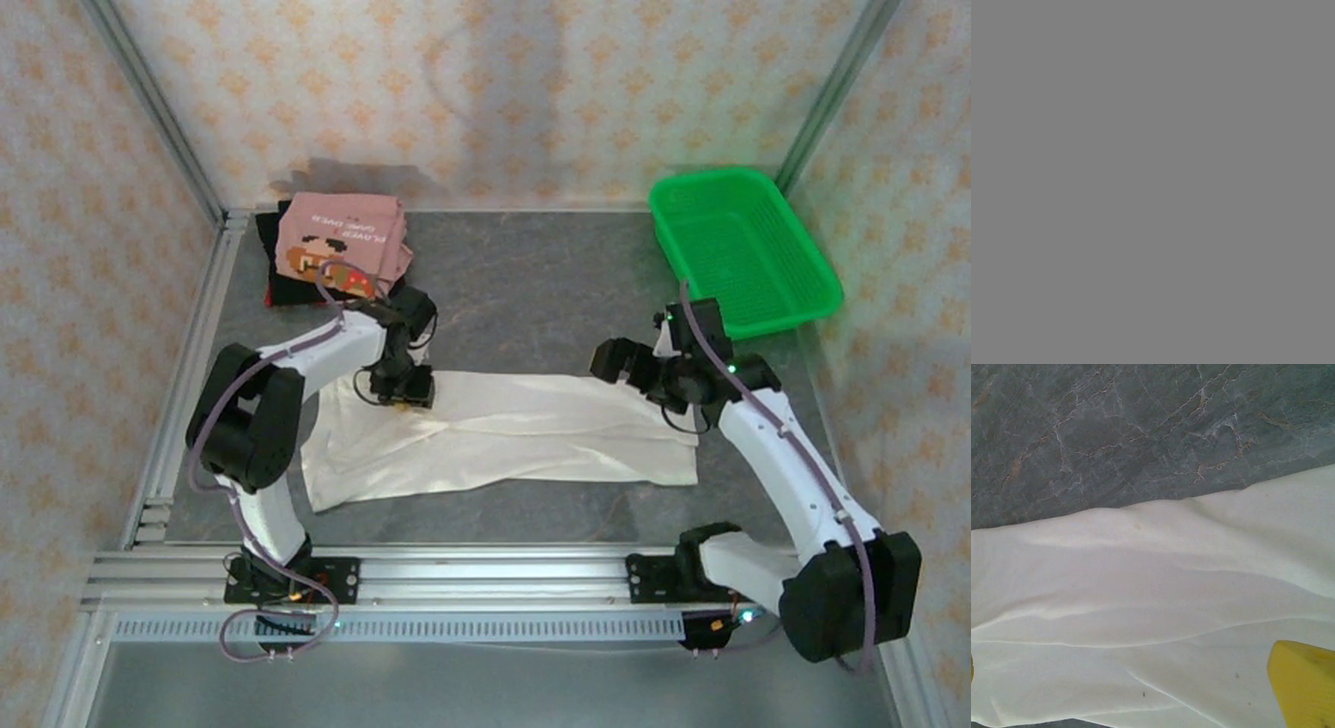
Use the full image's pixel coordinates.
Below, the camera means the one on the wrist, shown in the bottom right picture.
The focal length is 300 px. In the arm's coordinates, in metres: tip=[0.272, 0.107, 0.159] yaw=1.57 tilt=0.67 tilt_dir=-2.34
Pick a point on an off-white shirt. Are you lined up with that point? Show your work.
Off-white shirt: pixel (1139, 592)
Where the gripper would land if it went straight down: (1216, 590)
Gap right in the picture ~ -0.062 m
Gap up in the picture ~ -0.006 m
Picture right, in the arm's axes = (cos(yaw), sin(yaw)) = (cos(1.57), sin(1.57)) = (0.001, 1.000)
Picture up, in the arm's axes = (-sin(yaw), cos(yaw)) = (-1.000, 0.001)
Move = gap right * picture right + gap up * picture up = -0.062 * (0.001, 1.000) + (-0.006) * (-1.000, 0.001) = (0.006, -0.062) m
New position = tip + move = (0.272, 0.107) + (0.006, -0.062) = (0.278, 0.045) m
Length of the move = sqrt(0.006**2 + (-0.062)**2) = 0.062 m
Lined up (within 0.02 m)? 0.062 >= 0.02, so no
